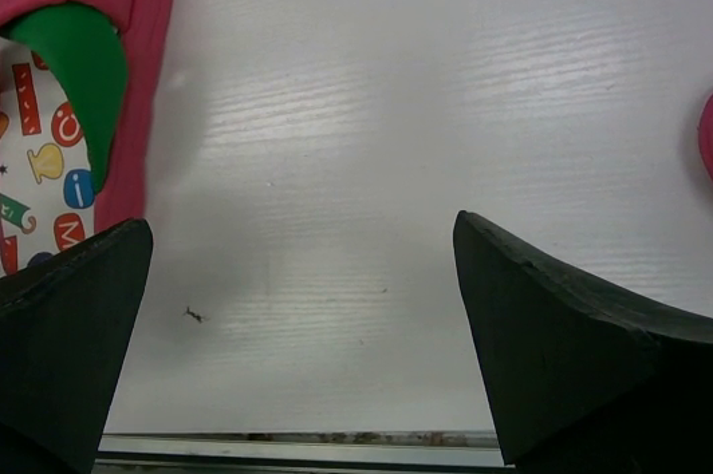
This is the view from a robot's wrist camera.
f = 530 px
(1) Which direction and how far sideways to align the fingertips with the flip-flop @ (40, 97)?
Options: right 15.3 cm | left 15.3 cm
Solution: left 15.3 cm
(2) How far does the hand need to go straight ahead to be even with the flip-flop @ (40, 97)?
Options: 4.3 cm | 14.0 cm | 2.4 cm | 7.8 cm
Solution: 14.0 cm
